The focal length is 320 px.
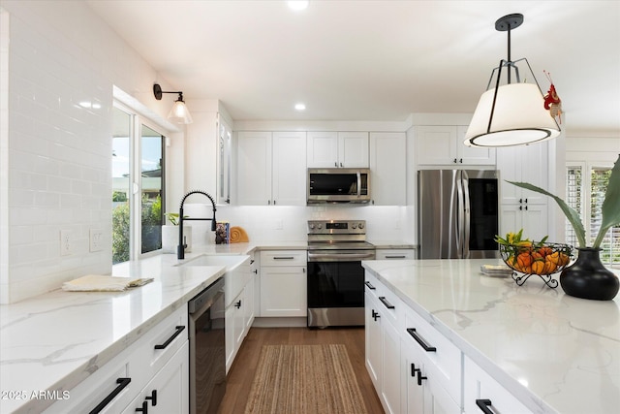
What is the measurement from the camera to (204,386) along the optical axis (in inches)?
66.1

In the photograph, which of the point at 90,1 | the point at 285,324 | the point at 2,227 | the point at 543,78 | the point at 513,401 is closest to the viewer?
the point at 513,401

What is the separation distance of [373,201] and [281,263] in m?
1.33

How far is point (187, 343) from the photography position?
1.49 m

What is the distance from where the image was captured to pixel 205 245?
11.7 feet

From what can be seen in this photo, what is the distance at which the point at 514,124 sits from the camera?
4.73 ft

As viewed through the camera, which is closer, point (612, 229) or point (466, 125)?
point (466, 125)

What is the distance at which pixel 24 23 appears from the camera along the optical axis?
131cm

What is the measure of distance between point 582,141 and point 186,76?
5.25 m

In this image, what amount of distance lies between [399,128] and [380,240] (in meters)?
1.43

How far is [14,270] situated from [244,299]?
1.88 metres

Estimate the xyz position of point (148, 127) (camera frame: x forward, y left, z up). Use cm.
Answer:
(275, 138, 68)

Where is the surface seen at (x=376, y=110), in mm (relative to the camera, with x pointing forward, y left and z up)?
(3531, -728, 1063)

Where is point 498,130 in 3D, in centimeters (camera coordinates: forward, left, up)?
(148, -87, 35)

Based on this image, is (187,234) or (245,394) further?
(187,234)

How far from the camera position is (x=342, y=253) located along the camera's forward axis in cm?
353

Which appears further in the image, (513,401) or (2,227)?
(2,227)

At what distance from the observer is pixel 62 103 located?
151 cm

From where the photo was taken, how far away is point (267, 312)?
3.56 m

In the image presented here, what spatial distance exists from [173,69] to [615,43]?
313cm

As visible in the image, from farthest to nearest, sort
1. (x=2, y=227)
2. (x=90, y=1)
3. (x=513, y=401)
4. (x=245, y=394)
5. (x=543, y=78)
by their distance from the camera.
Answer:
(x=543, y=78), (x=245, y=394), (x=90, y=1), (x=2, y=227), (x=513, y=401)

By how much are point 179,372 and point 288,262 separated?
2.21 metres

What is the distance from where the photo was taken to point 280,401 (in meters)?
2.15
